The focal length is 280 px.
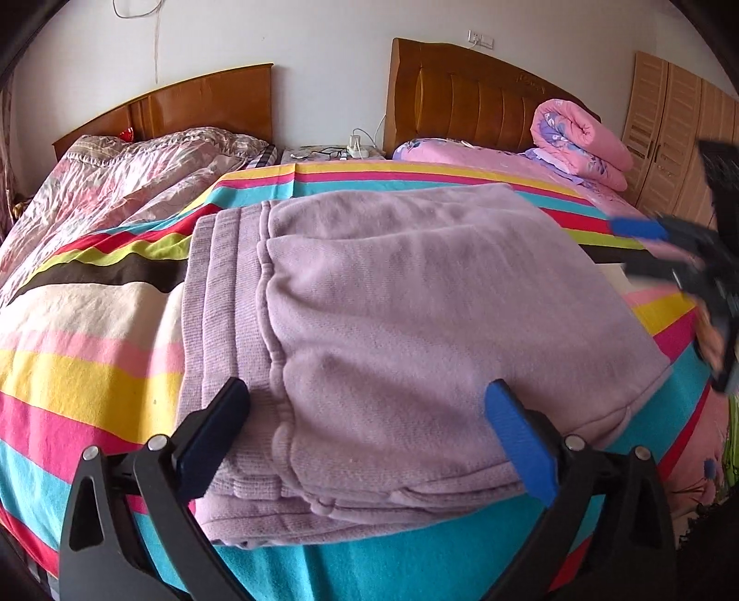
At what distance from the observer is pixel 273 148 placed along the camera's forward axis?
1.193 metres

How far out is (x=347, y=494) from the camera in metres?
0.079

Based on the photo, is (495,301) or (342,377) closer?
(342,377)

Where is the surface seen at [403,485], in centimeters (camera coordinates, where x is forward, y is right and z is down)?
(8.0, 1.2, 5.9)

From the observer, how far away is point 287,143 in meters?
1.311

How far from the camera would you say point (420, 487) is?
80mm

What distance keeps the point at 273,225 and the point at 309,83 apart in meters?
1.444

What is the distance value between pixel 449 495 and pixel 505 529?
0.205 ft

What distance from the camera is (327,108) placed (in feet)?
4.028

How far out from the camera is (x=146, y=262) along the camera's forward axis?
0.662 feet

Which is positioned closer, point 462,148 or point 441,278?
point 441,278

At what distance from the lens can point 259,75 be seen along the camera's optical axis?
97.6cm

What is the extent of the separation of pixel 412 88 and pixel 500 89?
1.812ft

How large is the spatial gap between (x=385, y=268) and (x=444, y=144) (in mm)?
1270

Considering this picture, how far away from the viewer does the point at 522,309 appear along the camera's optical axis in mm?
141

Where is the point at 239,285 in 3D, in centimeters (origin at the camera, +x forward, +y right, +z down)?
(13.5, -6.5, -0.9)

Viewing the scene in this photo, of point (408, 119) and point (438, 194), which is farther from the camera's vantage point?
point (408, 119)

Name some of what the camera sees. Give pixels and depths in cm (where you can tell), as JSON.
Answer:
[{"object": "rolled pink floral quilt", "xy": [582, 139], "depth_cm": 96.4}, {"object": "folded lilac fleece pants", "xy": [393, 324], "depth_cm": 12.2}, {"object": "bed cover", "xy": [93, 393]}]
